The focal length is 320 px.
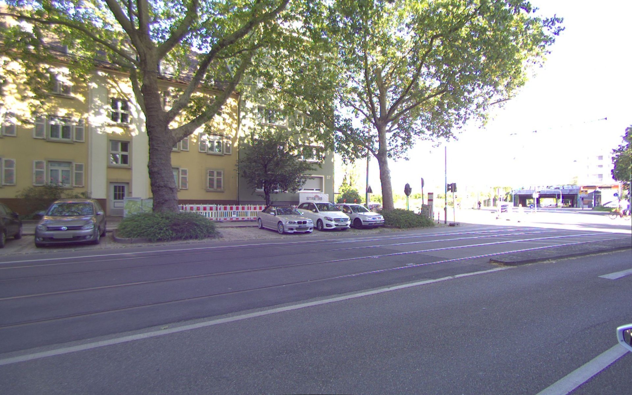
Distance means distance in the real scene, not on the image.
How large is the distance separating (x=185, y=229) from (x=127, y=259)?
214 inches

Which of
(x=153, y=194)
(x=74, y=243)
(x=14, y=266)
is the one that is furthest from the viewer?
(x=153, y=194)

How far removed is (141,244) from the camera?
11563mm

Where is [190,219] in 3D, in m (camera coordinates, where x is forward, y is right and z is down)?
(13.82, -5.47, 0.78)

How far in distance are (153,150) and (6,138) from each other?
45.0ft

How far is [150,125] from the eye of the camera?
548 inches

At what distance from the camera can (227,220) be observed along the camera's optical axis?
2109 cm

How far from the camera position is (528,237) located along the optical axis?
12.9 meters

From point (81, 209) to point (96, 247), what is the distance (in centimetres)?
255

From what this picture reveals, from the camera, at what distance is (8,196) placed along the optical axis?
20109 mm

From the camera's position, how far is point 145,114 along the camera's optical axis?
13.9 m

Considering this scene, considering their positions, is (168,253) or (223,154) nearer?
(168,253)

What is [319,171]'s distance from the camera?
32.1m

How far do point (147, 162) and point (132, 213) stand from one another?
2166mm

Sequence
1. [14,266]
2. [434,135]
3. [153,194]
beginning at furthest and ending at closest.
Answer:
[434,135] → [153,194] → [14,266]

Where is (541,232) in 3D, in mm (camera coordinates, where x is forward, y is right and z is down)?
(15193, 10451, 1462)

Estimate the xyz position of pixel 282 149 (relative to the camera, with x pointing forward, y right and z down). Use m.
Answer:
(26.00, -2.87, -3.90)

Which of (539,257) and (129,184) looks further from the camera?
(129,184)

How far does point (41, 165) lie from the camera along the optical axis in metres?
20.9

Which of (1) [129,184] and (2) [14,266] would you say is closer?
(2) [14,266]

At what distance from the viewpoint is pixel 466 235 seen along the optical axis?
13.8m

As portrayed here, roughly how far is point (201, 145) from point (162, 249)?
61.2ft

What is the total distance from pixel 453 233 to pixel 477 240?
9.05 ft
